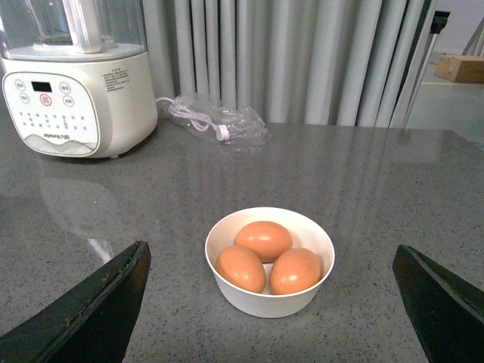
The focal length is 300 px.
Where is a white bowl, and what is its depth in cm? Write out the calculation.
Position in the image: (308, 234)
Edge pixels: (215, 224), (316, 292)
Apparent size = √((316 - 215)² + (292 - 224)²) = 122 px
Real size ≈ 11.4 cm
Depth = focal length · real size / apparent size = 300 · 11.4 / 122 = 28.0 cm
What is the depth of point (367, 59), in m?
0.64
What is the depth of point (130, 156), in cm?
55.3
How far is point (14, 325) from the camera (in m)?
0.26
